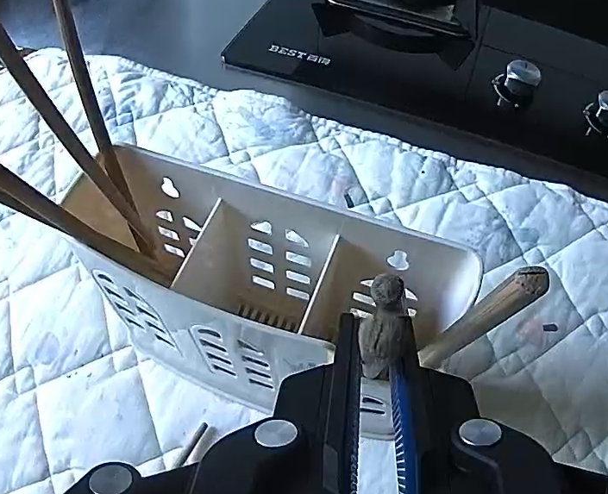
- the spot at pixel <590, 3> depth (from camera): 663 millimetres.
- farthest of the spot at pixel <281, 362> and the spot at pixel <572, 342>: The spot at pixel <572, 342>.
- farther of the spot at pixel <278, 222> and the spot at pixel <200, 409>: The spot at pixel <200, 409>.
- lens-to-spot at pixel <101, 284> distance: 266 millimetres.
